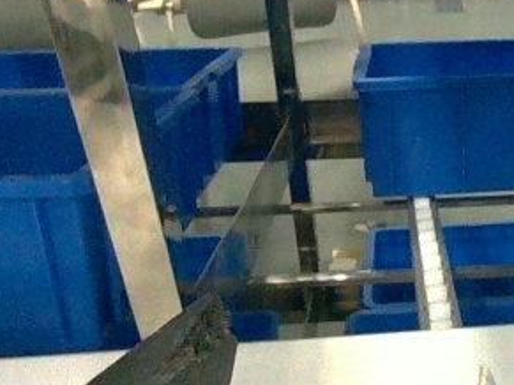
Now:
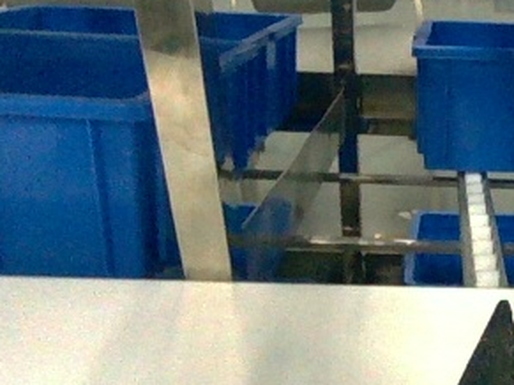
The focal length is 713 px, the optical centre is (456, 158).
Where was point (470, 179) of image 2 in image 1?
[419, 204]
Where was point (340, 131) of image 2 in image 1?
[288, 159]
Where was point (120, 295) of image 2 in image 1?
[79, 369]
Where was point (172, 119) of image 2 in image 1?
[117, 198]
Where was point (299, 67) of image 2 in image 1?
[242, 98]
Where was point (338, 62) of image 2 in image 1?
[281, 88]
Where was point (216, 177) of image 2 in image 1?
[165, 249]
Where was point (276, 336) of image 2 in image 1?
out of view
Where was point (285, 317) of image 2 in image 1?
[244, 376]
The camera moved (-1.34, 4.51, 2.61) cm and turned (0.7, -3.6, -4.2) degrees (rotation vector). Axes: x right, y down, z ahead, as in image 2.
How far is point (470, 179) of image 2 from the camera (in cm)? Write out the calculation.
Match in image 1: (419, 204)
Lens distortion: small
With the camera's turn undone = (419, 204) rotated by (-0.7, 3.6, 4.2) degrees = (460, 211)
Parallax in y = 211 - 179 = 32 px
Pixels from centre = 211 - 158 = 53 px
Depth = (focal length × move down - pixels from centre × move ahead) / parallax = (713 × 4.51 - 53 × 2.61) / 32 = (3215.63 - 138.33) / 32 = 3077.3 / 32 = 96.2 cm
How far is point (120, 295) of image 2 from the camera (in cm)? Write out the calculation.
Match in image 1: (79, 369)
Lens distortion: small
With the camera's turn undone = (79, 369) rotated by (-0.7, 3.6, 4.2) degrees = (119, 346)
Parallax in y = 346 - 295 = 51 px
Pixels from centre = 346 - 158 = 188 px
Depth = (focal length × move down - pixels from centre × move ahead) / parallax = (713 × 4.51 - 188 × 2.61) / 51 = (3215.63 - 490.68) / 51 = 2724.95 / 51 = 53.4 cm
